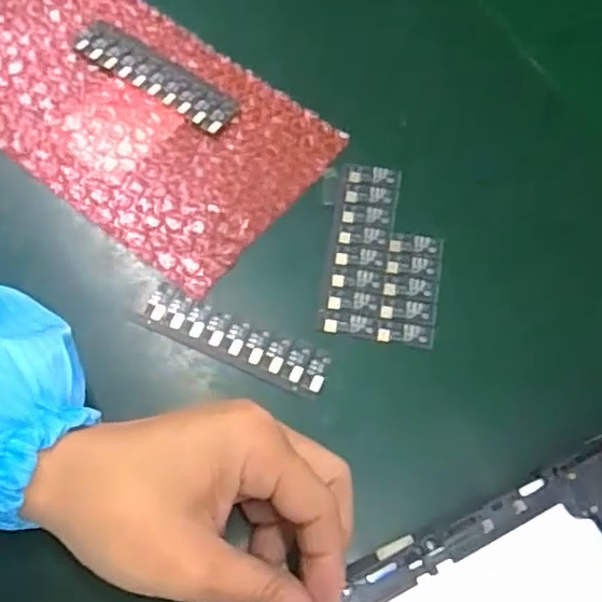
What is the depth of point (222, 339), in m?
0.323
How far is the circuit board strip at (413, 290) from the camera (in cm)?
33.4
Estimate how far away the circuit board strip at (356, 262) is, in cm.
34.2
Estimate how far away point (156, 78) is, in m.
0.374
